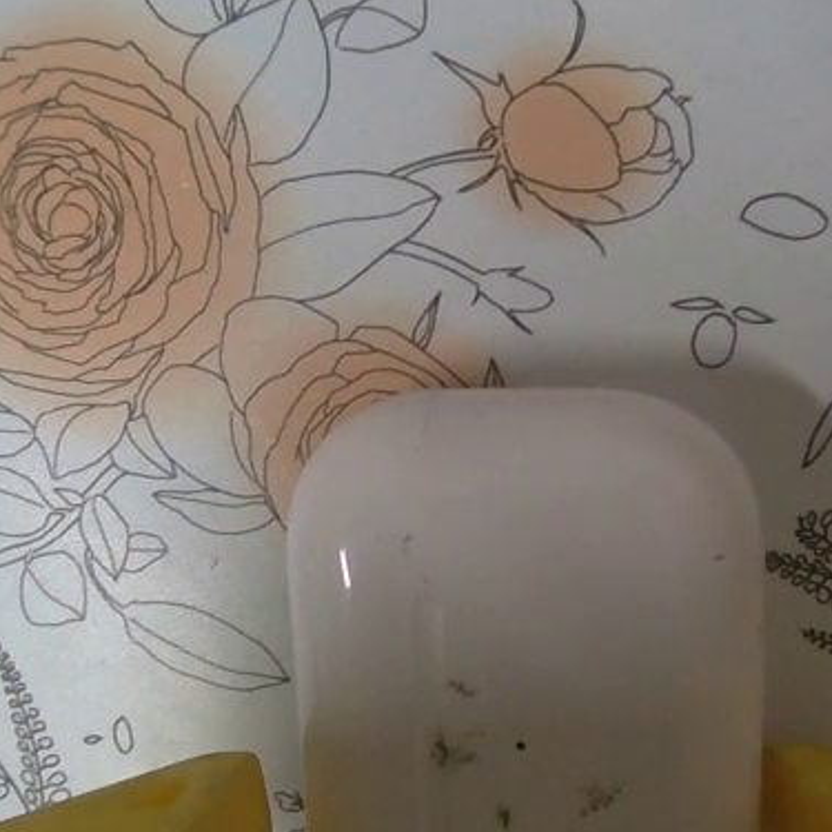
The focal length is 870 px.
shift to point the fingers at the pale pinkish-white charging case located at 526,564 (inches) = 0.0 to the right / 1.2 up
